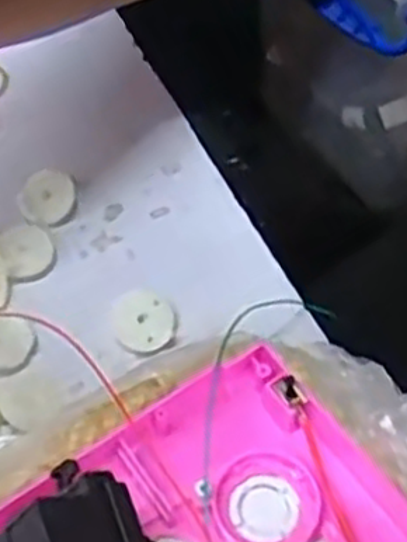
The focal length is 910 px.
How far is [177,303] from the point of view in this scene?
34.2 centimetres

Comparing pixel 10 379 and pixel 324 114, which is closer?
pixel 10 379

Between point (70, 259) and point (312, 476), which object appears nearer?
point (312, 476)

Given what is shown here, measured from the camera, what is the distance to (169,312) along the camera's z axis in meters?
0.335

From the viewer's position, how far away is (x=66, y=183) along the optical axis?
0.367 m

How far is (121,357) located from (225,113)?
655mm

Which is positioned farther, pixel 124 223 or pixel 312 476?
pixel 124 223

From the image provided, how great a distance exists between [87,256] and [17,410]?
73 mm

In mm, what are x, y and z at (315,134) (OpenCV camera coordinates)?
(107, -132, 869)

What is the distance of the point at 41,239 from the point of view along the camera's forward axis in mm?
350

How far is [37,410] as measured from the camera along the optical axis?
31.2cm

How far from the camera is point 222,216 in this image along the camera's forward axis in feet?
1.212

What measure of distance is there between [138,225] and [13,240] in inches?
1.98

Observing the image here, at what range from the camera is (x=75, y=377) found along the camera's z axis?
32.5 cm

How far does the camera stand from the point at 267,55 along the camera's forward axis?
0.920m

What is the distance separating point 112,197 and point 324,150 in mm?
528

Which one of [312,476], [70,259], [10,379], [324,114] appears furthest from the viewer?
[324,114]

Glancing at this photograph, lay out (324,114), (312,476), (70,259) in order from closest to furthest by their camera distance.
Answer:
(312,476), (70,259), (324,114)

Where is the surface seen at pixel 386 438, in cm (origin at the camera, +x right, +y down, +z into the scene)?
(5.4, 5.0, 27.3)

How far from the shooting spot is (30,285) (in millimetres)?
346

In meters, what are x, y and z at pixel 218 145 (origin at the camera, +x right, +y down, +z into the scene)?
(0.016, -0.136, 0.978)

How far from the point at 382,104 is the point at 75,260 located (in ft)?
1.640

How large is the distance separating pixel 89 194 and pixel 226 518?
0.158 metres
